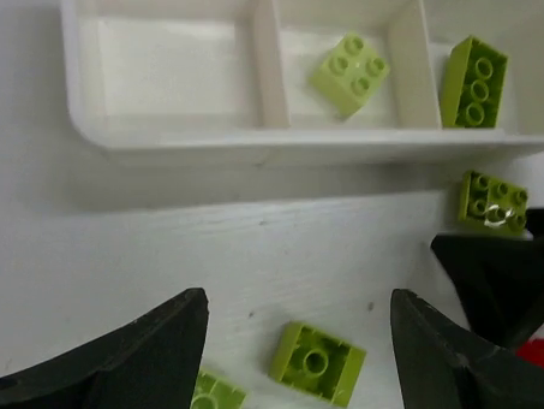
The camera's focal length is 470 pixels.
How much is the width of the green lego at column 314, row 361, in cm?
3
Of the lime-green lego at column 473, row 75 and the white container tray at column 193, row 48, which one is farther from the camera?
lime-green lego
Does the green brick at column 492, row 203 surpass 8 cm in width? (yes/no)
no
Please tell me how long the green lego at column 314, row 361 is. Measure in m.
0.04
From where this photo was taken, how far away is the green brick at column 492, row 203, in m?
0.29
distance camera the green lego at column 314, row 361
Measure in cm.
24
